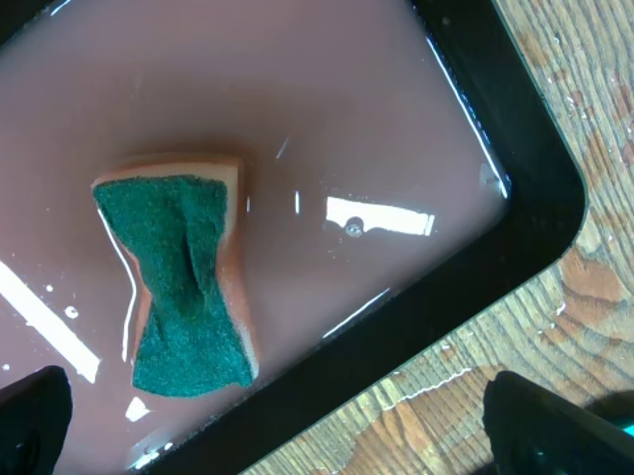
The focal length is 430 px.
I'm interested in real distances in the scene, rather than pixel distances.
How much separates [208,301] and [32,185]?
8.3 cm

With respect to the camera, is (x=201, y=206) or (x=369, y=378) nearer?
(x=201, y=206)

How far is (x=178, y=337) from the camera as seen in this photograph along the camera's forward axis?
0.526 feet

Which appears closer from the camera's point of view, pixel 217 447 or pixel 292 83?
pixel 292 83

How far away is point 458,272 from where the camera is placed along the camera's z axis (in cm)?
18.9

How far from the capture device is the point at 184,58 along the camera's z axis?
0.155 meters

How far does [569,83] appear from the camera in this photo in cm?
19.2

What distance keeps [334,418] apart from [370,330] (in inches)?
2.45

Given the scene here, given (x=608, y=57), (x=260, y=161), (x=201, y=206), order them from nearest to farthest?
(x=201, y=206) → (x=260, y=161) → (x=608, y=57)

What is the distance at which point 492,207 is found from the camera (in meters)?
0.194

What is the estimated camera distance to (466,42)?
15.5 centimetres

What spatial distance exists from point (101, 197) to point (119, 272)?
44mm

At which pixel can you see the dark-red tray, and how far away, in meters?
(515,119), 0.163 meters

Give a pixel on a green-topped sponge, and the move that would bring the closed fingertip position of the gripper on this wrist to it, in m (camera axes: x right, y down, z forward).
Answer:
(182, 284), offset (-0.040, -0.017, 0.058)

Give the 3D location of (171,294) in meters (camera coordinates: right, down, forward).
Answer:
(-0.054, 0.021, 0.153)

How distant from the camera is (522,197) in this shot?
187 millimetres

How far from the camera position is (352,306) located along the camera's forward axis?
19.8 centimetres

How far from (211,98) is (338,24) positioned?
55 mm

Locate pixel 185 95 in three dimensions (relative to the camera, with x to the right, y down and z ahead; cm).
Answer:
(-5.0, -5.4, 15.9)
